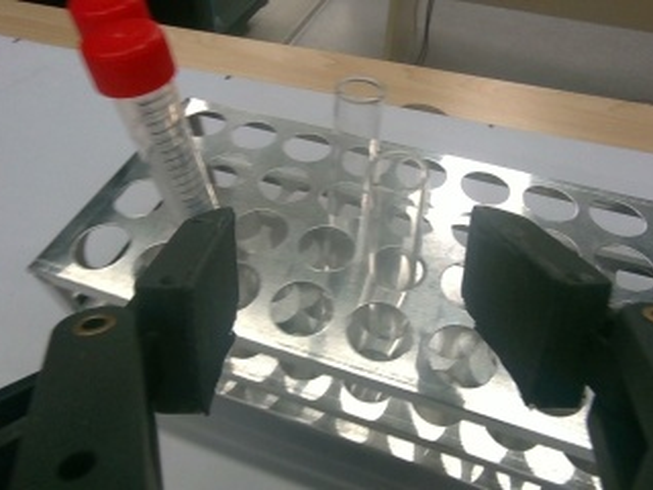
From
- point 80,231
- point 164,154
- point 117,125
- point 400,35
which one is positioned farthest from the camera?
point 400,35

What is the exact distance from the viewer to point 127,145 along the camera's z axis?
0.289 metres

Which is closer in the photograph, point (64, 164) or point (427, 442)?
point (427, 442)

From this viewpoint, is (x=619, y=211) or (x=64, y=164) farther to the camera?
(x=64, y=164)

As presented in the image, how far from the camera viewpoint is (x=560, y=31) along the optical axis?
6.282 feet

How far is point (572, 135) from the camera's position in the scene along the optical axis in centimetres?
34.0

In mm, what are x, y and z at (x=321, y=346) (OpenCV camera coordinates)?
(-1, 28, 123)

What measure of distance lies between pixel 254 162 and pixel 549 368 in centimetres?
12.6

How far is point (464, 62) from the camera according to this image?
172.0 centimetres

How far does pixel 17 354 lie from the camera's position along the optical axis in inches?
7.68

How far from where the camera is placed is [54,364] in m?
0.060

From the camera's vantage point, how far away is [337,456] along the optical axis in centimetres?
17.3

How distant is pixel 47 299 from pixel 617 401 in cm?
23.2

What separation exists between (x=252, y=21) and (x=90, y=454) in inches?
83.92

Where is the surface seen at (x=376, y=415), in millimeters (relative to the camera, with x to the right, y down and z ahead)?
(15, 52, 136)

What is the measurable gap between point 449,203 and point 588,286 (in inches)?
3.59

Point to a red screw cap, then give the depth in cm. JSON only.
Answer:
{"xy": [141, 92], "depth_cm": 10.7}

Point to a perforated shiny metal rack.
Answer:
[541, 219]

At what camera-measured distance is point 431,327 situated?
126 mm
